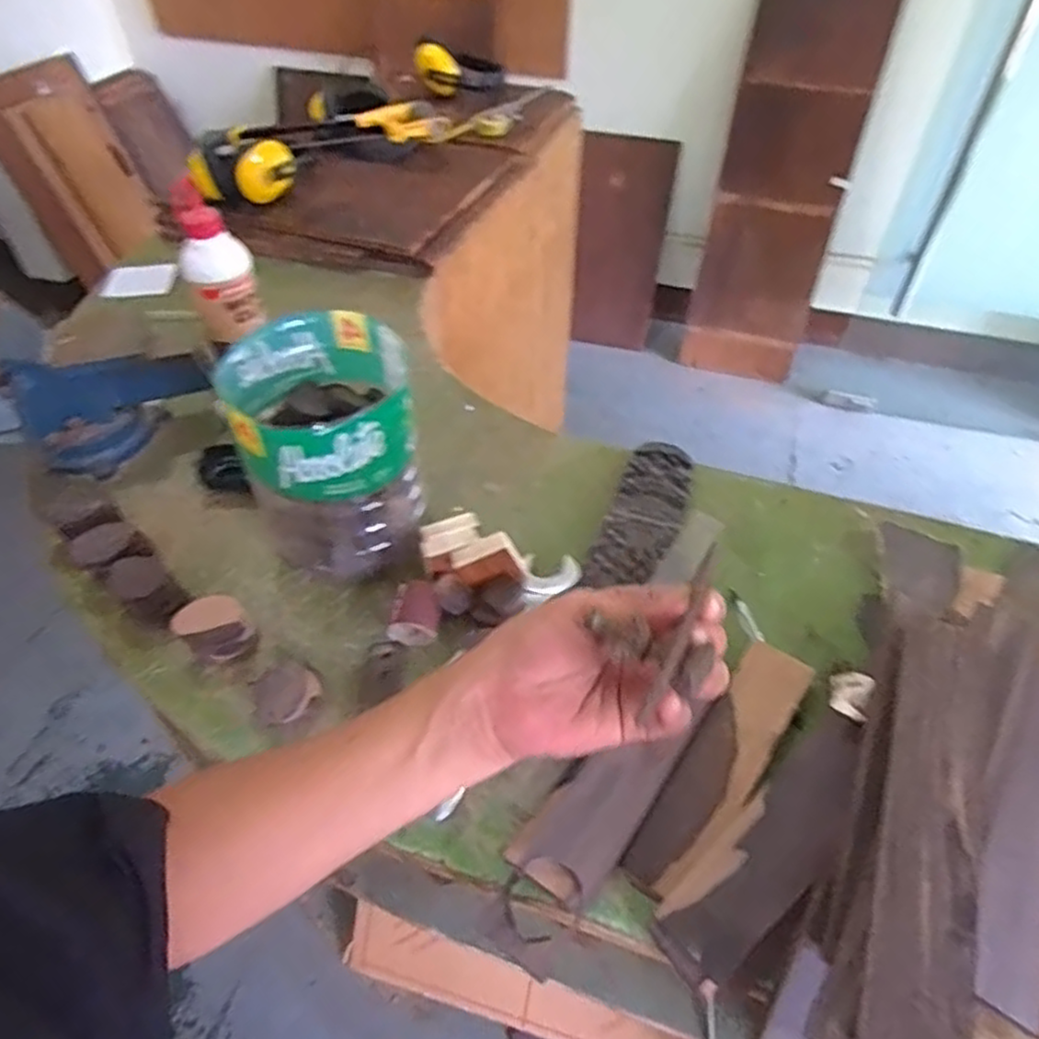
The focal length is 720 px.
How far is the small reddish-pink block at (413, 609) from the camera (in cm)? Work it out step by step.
Edges: (413, 580), (413, 647)
Physical size ≈ 5.7 cm
Apparent size = 647 - 580 = 67 px
Depth = focal length · physical size / apparent size = 720 · 5.7 / 67 = 61.3 cm
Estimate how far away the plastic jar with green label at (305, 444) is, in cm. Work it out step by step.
Edges: (331, 310), (333, 578)
Physical size ≈ 23.2 cm
Apparent size = √((333 - 331)² + (578 - 310)²) = 268 px
Depth = focal length · physical size / apparent size = 720 · 23.2 / 268 = 62.3 cm
